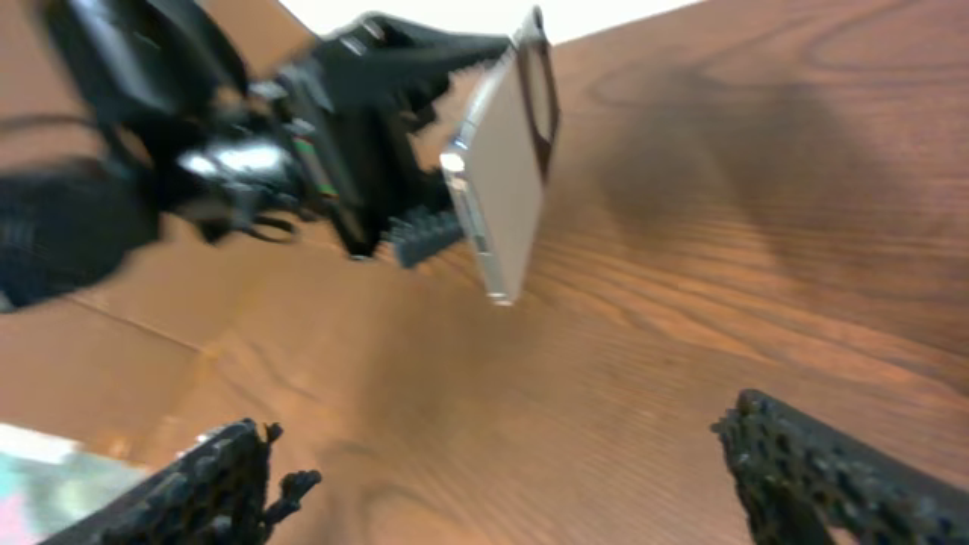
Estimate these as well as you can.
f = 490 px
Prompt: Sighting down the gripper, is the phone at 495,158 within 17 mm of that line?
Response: No

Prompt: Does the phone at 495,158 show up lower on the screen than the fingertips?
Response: No

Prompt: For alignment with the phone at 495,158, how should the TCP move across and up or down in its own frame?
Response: Right: 5 mm, then up: 34 mm

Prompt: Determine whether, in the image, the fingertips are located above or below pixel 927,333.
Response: Below

